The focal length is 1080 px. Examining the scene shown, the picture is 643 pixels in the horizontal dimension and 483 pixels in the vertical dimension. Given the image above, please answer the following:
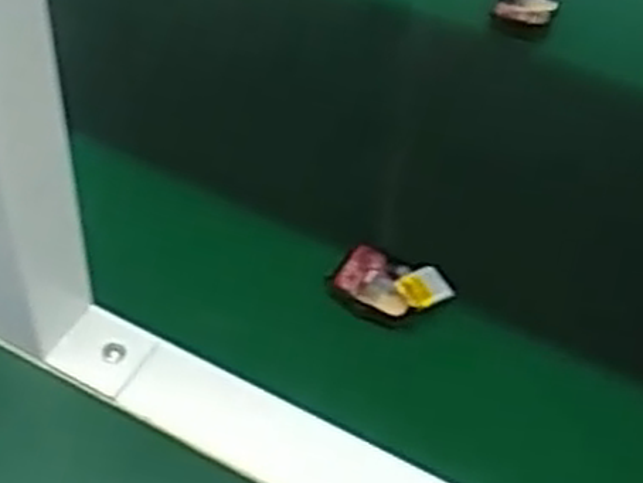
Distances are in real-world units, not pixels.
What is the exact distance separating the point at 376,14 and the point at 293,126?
0.368 feet

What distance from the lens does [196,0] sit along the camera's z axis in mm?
817

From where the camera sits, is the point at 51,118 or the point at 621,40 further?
the point at 621,40

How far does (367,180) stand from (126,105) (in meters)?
0.221

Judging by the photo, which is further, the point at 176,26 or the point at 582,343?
the point at 582,343

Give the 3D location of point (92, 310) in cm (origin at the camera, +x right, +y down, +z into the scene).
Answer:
(-10.9, 3.3, 51.6)

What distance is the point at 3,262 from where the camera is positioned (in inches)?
17.90

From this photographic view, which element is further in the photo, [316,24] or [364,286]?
[316,24]

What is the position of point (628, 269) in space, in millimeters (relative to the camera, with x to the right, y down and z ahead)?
(270, 24, 981)

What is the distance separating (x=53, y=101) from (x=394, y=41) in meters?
0.473

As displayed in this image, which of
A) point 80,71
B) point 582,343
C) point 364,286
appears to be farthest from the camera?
point 582,343

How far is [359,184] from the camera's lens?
93.4 centimetres

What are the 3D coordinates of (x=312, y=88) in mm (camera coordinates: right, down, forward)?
(-7, -122, 861)

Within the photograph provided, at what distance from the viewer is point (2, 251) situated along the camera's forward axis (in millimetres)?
448

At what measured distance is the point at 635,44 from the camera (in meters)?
0.725

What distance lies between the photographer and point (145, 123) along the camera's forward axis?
84.8cm

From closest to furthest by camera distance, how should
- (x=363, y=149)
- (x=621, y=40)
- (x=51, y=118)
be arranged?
1. (x=51, y=118)
2. (x=621, y=40)
3. (x=363, y=149)

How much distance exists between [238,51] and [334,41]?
0.076 metres

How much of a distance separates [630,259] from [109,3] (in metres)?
0.504

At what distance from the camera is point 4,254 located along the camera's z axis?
1.471ft

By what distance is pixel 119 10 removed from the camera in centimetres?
80.4

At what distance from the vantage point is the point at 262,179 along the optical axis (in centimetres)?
89.9

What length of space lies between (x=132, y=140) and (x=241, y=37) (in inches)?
4.68
